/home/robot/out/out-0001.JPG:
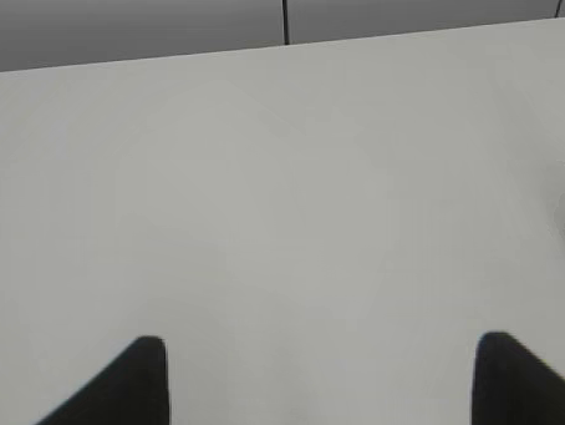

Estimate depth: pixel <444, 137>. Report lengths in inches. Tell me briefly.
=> Close to 22.9 in.
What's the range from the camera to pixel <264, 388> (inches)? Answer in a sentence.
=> Pixel <264, 388> sits about 15.7 in away.
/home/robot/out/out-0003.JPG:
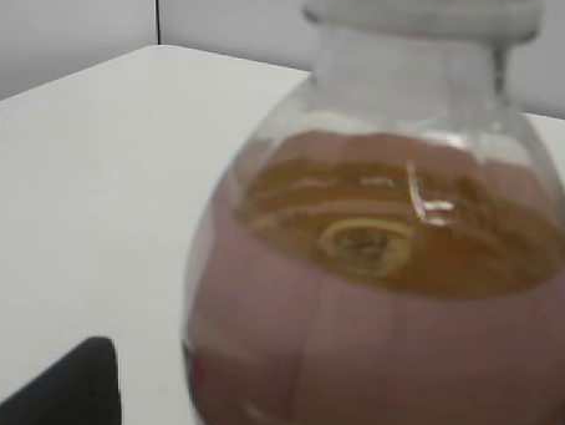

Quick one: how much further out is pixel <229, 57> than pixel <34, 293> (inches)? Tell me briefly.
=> Approximately 14.8 in.
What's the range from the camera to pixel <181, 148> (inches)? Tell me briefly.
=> Estimated at 18.2 in.
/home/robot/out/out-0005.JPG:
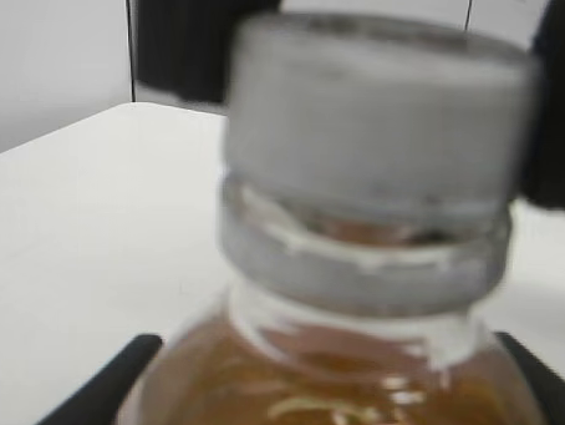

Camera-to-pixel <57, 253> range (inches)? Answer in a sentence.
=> It's about 15.6 in away.
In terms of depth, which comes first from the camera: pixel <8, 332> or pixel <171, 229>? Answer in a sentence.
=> Pixel <8, 332> is nearer the lens.
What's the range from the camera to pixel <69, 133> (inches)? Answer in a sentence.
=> It's 23.3 in away.
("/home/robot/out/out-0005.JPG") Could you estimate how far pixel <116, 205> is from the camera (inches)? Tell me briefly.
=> Somewhere near 18.2 in.
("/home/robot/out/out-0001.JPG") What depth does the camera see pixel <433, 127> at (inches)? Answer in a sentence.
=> Its depth is about 23.4 in.
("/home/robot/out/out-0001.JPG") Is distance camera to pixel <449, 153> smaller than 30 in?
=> Yes.
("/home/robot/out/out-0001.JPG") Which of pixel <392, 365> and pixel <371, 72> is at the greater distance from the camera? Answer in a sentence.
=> Pixel <371, 72> is further.
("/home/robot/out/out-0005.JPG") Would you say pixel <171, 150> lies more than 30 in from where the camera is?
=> No.
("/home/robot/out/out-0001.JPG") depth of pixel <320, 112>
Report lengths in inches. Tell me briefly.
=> Around 24.5 in.
